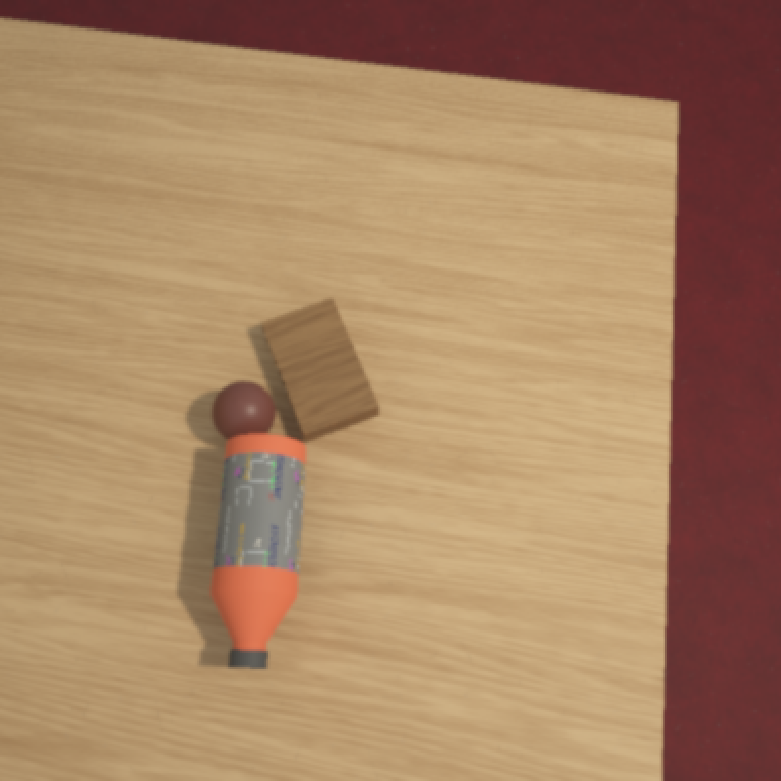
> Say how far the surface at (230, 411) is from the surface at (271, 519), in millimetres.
105 millimeters
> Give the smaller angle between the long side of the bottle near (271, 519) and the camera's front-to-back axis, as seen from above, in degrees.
1 degree
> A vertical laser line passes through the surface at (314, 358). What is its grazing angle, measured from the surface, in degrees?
90 degrees
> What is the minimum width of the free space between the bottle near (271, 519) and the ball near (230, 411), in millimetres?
6 millimeters
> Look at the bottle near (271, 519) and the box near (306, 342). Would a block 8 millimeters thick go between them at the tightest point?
yes
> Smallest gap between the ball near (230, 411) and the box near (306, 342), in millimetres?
15 millimeters
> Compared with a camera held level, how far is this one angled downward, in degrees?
67 degrees
